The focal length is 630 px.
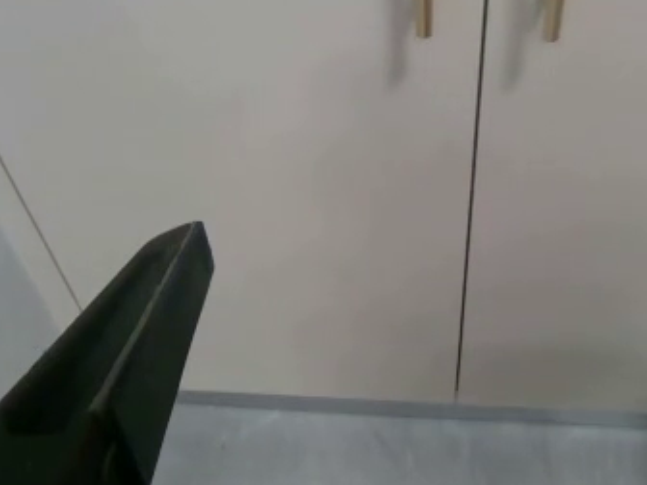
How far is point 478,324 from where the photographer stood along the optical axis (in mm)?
596

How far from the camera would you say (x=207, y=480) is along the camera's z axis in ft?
2.52

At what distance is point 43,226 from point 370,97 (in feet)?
1.09

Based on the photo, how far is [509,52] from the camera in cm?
41.5

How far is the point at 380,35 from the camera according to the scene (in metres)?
0.42

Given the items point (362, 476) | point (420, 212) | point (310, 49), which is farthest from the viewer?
point (362, 476)

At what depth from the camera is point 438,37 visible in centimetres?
41.7

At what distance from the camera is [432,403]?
688 millimetres

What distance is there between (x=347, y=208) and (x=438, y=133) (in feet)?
0.34

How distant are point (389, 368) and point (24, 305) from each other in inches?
14.45

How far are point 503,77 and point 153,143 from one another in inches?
10.86

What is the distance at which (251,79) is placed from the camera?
1.518 ft

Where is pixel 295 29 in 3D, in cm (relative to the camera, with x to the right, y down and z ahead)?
(-1.7, -14.5, 43.2)

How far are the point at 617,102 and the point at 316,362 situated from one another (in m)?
0.40

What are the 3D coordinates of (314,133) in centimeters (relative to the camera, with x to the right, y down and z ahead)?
(-0.4, -8.4, 48.4)

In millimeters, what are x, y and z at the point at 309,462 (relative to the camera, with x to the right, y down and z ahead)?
(-16, 270, 764)

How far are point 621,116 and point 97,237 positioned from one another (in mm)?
458

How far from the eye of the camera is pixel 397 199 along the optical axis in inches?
20.21

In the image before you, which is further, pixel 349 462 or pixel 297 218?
pixel 349 462

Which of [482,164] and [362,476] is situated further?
[362,476]

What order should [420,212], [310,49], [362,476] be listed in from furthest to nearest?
[362,476]
[420,212]
[310,49]

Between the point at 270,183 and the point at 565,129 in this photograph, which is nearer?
the point at 565,129

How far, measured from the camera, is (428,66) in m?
0.43
